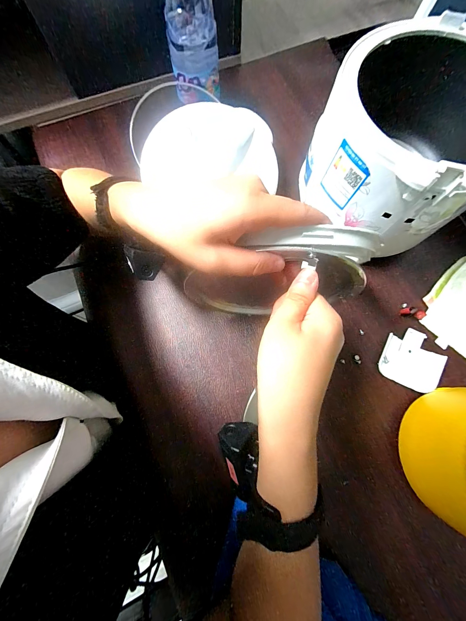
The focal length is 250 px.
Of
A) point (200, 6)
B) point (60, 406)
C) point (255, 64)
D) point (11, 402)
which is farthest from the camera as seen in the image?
point (255, 64)

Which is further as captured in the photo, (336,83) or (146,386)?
(146,386)

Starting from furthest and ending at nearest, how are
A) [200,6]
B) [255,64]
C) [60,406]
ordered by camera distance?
[255,64], [200,6], [60,406]

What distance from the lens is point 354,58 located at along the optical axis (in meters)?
0.257

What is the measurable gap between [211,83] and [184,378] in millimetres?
453

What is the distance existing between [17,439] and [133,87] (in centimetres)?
57.3

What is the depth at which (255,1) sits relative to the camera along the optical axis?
58.1 cm

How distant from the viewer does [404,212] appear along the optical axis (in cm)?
27.2

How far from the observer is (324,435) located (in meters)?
0.345

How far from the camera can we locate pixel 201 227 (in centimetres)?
17.1

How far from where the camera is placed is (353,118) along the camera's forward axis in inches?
10.28

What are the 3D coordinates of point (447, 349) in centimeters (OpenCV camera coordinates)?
(31.1, 5.7, 36.9)

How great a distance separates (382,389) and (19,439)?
387mm

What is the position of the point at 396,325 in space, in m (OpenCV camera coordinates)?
(0.239, 0.022, 0.372)

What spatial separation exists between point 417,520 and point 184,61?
695 mm

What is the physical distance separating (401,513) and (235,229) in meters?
0.394

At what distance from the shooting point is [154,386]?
349mm

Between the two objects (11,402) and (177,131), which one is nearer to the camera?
(11,402)

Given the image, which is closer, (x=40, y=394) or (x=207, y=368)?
(x=40, y=394)

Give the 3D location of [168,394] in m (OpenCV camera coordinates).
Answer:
(-0.087, 0.114, 0.346)

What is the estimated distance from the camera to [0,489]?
0.444ft

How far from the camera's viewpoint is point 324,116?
29.2 centimetres

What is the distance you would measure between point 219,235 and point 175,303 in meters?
0.223
